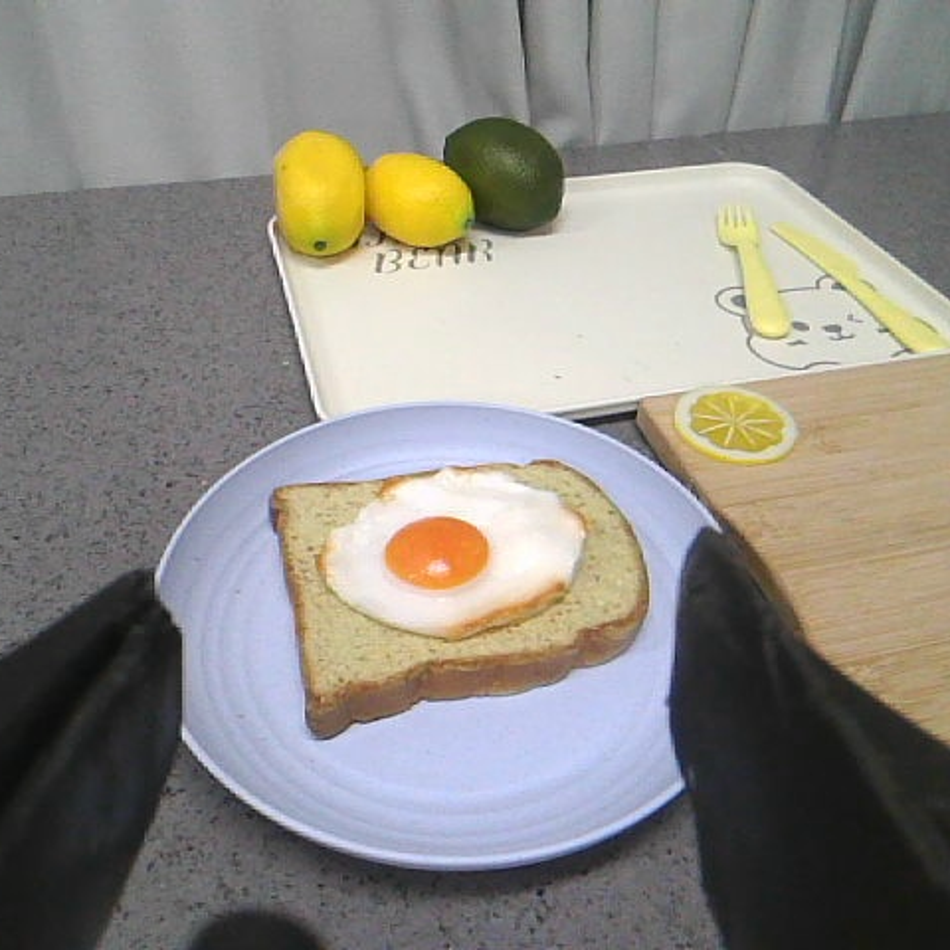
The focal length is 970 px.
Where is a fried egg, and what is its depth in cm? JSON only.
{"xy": [460, 553], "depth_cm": 37.0}
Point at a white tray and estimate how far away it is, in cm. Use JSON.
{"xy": [578, 317], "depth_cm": 57.3}
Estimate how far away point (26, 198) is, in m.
0.69
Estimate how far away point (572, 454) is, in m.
0.44
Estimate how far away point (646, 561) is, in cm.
40.3
